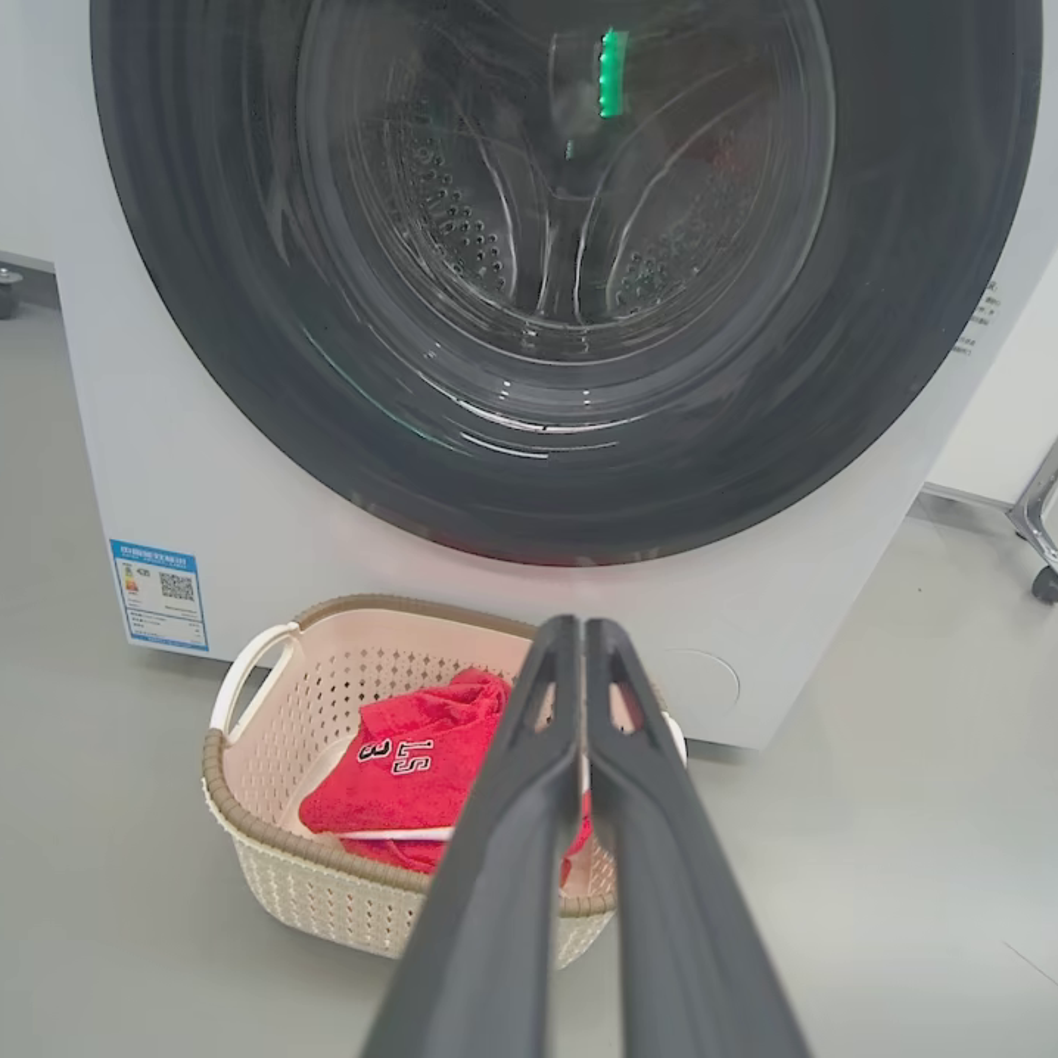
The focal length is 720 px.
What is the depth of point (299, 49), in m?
0.37
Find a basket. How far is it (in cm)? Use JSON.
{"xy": [370, 647], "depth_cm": 54.4}
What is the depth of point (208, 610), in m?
0.58
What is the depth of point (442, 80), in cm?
41.0
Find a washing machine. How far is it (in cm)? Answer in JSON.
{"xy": [534, 279], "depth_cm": 46.4}
